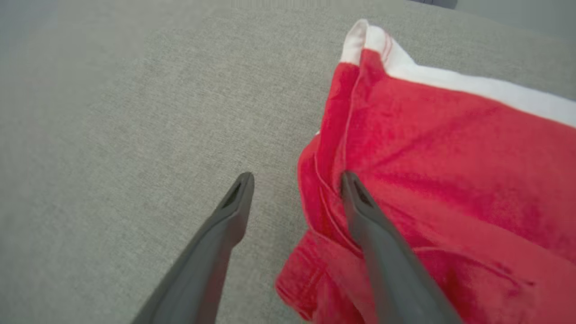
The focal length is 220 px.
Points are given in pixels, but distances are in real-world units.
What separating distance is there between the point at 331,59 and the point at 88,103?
9.39 inches

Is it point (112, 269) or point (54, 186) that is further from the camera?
point (54, 186)

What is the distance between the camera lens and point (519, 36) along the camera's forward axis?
0.177m

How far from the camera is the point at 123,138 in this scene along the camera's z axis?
0.190 metres

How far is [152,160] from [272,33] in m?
0.155

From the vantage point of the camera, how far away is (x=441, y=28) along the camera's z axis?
0.620 feet

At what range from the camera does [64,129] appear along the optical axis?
0.209 meters

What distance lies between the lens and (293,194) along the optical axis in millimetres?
149

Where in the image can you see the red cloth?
(450, 171)

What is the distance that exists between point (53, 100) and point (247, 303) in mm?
292

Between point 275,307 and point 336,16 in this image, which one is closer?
point 275,307

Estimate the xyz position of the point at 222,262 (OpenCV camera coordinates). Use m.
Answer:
(-0.021, 0.033, 0.072)

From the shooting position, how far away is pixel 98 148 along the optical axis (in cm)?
19.2

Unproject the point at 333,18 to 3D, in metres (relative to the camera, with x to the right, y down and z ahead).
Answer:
(0.044, -0.136, 0.209)

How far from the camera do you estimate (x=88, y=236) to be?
6.59 inches

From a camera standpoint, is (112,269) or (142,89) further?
(142,89)

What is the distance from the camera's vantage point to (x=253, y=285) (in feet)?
0.443

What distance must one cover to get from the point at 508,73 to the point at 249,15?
0.232 m
